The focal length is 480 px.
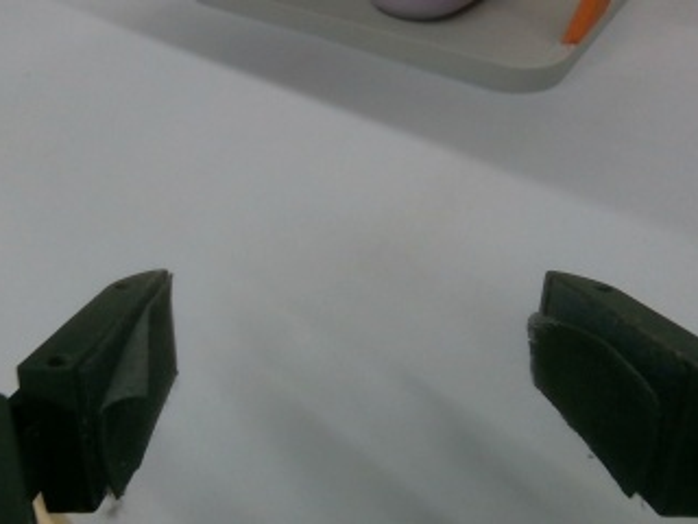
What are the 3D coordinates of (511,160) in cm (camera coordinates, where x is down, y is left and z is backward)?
(-4.1, -6.4, -19.5)

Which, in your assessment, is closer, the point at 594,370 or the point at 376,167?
the point at 594,370

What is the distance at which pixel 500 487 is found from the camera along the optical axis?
12.0 centimetres

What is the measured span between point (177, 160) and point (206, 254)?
0.189 ft

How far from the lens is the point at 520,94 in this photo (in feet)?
0.728

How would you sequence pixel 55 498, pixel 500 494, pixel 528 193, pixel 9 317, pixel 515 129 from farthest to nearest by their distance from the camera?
pixel 515 129, pixel 528 193, pixel 9 317, pixel 500 494, pixel 55 498

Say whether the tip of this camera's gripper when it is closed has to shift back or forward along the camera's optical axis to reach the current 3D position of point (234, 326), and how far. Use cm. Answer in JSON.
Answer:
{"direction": "forward", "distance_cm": 3.6}

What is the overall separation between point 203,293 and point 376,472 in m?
0.078

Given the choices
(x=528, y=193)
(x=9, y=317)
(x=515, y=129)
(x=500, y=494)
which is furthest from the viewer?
(x=515, y=129)

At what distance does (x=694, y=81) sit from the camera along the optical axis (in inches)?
8.95

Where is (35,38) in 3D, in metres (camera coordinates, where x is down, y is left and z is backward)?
(-0.139, 0.194, -0.276)

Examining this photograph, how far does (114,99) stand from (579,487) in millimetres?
249

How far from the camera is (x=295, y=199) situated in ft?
0.601

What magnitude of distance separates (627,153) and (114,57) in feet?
0.854

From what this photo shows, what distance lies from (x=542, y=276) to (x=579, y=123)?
0.087 metres

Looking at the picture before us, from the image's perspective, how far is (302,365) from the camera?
14.0 centimetres

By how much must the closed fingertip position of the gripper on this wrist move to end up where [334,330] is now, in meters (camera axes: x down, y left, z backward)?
(0.015, 0.004, -0.035)

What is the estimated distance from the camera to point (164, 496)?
0.386 feet

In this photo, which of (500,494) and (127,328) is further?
(500,494)

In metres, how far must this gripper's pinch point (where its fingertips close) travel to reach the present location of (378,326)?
0.040

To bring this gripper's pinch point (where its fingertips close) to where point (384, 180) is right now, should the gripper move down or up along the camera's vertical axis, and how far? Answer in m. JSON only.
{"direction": "up", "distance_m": 0.039}

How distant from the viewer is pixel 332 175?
0.627 feet

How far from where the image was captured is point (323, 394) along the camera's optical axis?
13.5cm

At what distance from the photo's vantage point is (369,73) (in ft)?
0.778

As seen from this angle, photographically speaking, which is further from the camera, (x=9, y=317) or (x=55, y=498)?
(x=9, y=317)

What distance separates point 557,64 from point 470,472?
182mm

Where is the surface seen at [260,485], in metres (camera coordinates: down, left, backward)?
(0.057, 0.023, -0.120)
